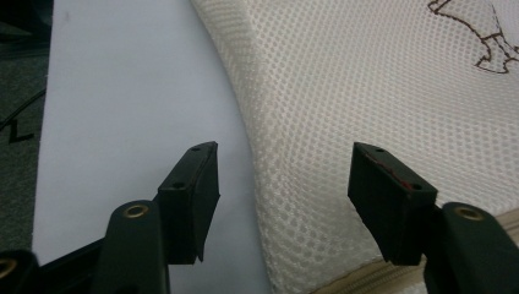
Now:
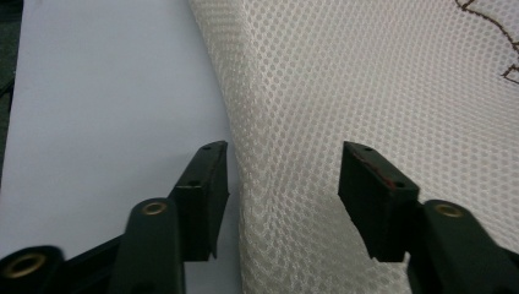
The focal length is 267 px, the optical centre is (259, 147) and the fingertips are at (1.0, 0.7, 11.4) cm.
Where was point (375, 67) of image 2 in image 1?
[368, 63]
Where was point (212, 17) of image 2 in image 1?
[221, 21]
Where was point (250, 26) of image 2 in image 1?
[254, 27]
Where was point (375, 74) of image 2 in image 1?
[369, 69]
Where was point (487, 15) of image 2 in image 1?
[456, 16]
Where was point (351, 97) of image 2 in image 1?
[352, 94]
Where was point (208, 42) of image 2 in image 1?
[217, 45]
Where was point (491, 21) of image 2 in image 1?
[460, 21]
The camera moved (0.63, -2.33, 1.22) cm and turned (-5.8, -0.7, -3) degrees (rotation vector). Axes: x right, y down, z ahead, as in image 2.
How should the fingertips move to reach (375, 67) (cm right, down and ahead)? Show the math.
Match in image 1: (368, 63)
Lens distortion: small
Corrected for the turn = (368, 63) rotated by (5.8, 0.7, 3) degrees = (381, 38)
Shift in y = 38 − 67 = -29 px
Pixels from centre = 38 − 147 = -109 px
Depth = (focal length × move down − pixels from centre × move ahead) / shift = (267 × (-2.33) − (-109) × 1.22) / (-29) = (-622.11 − (-132.98)) / (-29) = -489.13 / (-29) = 16.9 cm
Right of the camera = (x − centre x) × depth / focal length = (375 − 259) × 16.9 / 267 = 7.3 cm
Down from the camera = (y − centre y) × depth / focal length = (67 − 147) × 16.9 / 267 = -5.1 cm
Offset = (right, down, depth) − fingertips = (7.3, -5.1, 16.9) − (1.0, 0.7, 11.4) = (6.3, -5.8, 5.5) cm
Is that point where the fingertips would close? no
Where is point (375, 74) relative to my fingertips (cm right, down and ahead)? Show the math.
Match in image 1: (369, 69)
Lens distortion: small
Corrected for the turn = (369, 69) rotated by (5.8, 0.7, 3) degrees = (382, 44)
Shift in y = 44 − 74 = -30 px
Pixels from centre = 44 − 147 = -103 px
Depth = (focal length × move down − pixels from centre × move ahead) / shift = (267 × (-2.33) − (-103) × 1.22) / (-30) = (-622.11 − (-125.66)) / (-30) = -496.45 / (-30) = 16.5 cm
Right of the camera = (x − centre x) × depth / focal length = (375 − 259) × 16.5 / 267 = 7.2 cm
Down from the camera = (y − centre y) × depth / focal length = (74 − 147) × 16.5 / 267 = -4.5 cm
Offset = (right, down, depth) − fingertips = (7.2, -4.5, 16.5) − (1.0, 0.7, 11.4) = (6.2, -5.2, 5.1) cm
Is that point where the fingertips would close? no
